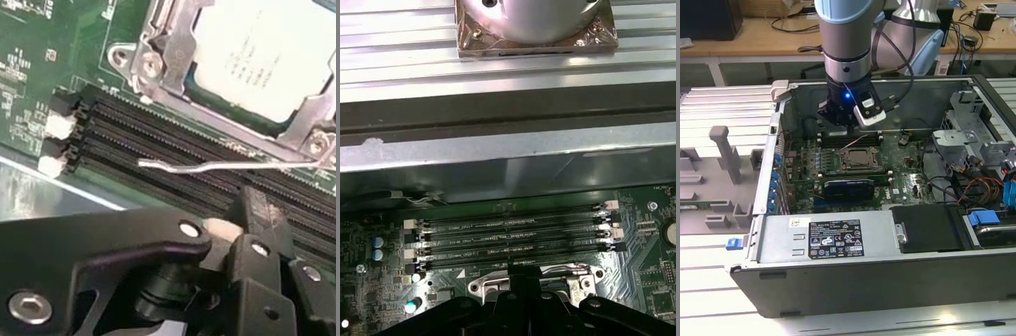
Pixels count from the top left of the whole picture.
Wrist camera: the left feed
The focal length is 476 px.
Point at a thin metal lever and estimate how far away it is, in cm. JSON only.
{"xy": [225, 166], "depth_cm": 20.3}
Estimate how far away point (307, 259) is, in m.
0.231
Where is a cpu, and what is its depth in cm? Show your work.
Position in the image: (260, 46)
Endpoints: (200, 16), (326, 78)
Size in the image = √((326 - 200)² + (78 - 16)²) = 140 px
Real size ≈ 4.8 cm
Depth = focal length × real size / size in the image = 476 × 4.8 / 140 = 16.3 cm
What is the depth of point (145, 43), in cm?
17.0
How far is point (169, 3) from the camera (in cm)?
15.9
